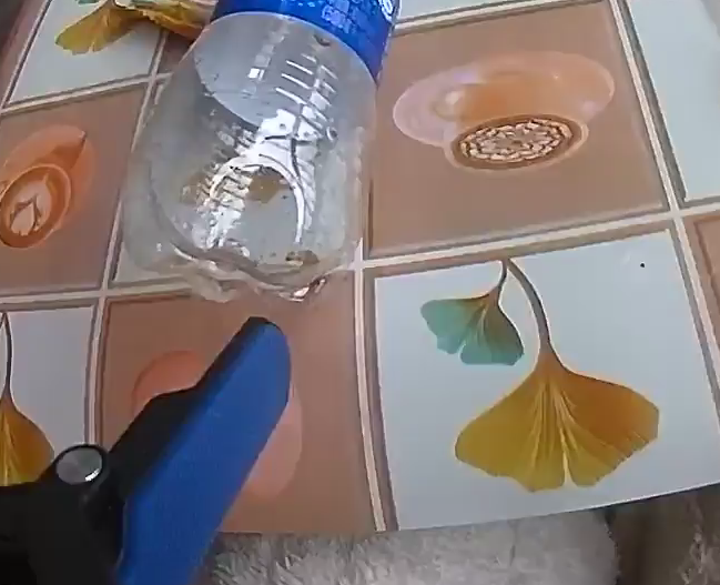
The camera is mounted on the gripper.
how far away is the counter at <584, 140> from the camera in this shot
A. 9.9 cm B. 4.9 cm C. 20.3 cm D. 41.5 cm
C. 20.3 cm

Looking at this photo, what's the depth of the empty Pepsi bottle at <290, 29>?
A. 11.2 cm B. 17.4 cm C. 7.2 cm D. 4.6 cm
B. 17.4 cm

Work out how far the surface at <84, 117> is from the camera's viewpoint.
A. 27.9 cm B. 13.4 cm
A. 27.9 cm

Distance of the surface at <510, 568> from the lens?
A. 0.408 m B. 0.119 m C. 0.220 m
C. 0.220 m

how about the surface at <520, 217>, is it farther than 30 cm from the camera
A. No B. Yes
A. No

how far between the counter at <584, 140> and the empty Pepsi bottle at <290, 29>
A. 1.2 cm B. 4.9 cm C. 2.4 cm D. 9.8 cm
D. 9.8 cm

